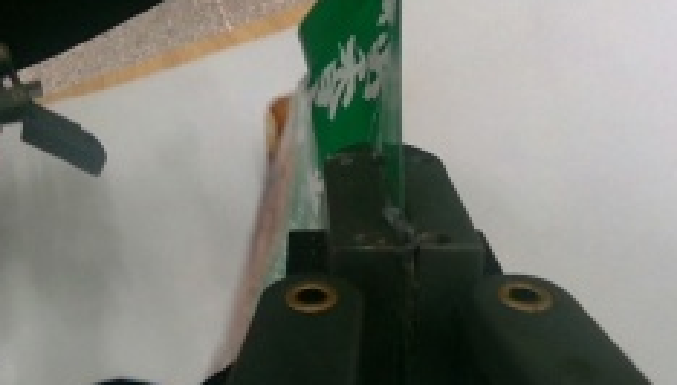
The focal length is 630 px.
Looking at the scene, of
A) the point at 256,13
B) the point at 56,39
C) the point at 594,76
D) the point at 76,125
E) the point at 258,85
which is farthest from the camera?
the point at 256,13

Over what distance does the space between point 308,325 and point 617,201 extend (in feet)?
0.896

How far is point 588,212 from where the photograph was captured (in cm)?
30.3

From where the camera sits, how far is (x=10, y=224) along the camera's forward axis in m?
0.345

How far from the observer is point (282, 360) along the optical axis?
6.2 cm

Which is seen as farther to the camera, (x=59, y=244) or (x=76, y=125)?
(x=59, y=244)

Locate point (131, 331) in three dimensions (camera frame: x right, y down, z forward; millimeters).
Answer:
(-99, 66, 301)

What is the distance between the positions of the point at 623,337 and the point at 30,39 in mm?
1030

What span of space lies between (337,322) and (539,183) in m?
0.267

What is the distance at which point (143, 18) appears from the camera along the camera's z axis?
1.426 m

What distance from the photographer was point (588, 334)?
6.6cm

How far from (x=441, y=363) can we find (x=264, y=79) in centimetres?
31.5

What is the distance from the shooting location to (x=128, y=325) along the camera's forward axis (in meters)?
0.303

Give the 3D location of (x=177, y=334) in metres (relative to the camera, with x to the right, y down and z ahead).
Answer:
(-0.075, 0.066, 0.297)

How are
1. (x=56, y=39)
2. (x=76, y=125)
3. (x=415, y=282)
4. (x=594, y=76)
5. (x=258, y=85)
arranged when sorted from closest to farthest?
(x=415, y=282)
(x=76, y=125)
(x=594, y=76)
(x=258, y=85)
(x=56, y=39)

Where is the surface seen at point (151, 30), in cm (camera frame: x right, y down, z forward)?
(-42.7, -37.1, 141.0)

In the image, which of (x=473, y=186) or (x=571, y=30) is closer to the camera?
(x=473, y=186)

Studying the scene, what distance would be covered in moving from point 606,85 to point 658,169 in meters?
0.058

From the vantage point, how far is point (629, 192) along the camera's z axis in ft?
1.003

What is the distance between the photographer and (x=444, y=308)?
0.081m

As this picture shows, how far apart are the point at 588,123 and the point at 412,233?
0.279 meters

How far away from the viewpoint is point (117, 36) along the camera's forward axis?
140.9 cm

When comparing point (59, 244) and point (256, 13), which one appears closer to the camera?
point (59, 244)
